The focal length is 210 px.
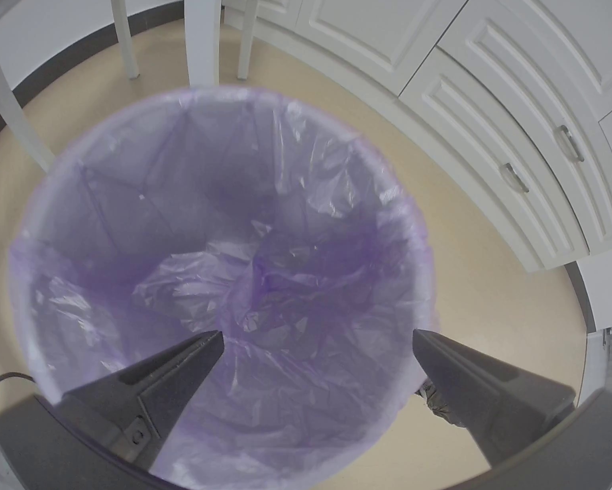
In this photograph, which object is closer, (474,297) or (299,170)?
(299,170)

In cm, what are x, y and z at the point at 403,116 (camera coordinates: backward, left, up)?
(-51.1, -29.1, 38.0)

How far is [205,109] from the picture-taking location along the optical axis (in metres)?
0.11

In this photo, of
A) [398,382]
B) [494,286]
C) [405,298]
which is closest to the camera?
[398,382]

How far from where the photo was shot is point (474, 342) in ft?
1.27

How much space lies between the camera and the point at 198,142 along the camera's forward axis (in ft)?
0.41

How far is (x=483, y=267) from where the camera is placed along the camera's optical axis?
46.9 cm

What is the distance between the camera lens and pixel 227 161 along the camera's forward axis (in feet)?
0.47

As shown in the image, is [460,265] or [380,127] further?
[380,127]

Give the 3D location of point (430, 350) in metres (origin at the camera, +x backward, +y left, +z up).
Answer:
(-0.076, -0.054, -0.047)

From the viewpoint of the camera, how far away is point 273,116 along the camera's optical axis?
0.12m

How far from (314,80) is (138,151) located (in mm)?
637

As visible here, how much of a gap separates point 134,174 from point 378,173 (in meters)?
0.16

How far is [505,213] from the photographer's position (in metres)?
0.49

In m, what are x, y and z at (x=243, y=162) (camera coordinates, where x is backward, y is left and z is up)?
(-0.146, 0.048, 0.062)

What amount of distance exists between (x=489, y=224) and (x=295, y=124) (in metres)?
0.75

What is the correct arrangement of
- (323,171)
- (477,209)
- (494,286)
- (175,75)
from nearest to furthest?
(323,171) < (175,75) < (494,286) < (477,209)

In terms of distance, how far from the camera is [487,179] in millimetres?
458

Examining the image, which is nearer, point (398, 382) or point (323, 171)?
point (398, 382)

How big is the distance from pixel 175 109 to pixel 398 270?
0.558 ft

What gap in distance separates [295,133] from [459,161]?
2.016 ft

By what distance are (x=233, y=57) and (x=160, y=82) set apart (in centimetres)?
24.5

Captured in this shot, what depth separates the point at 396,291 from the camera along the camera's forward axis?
0.381 feet
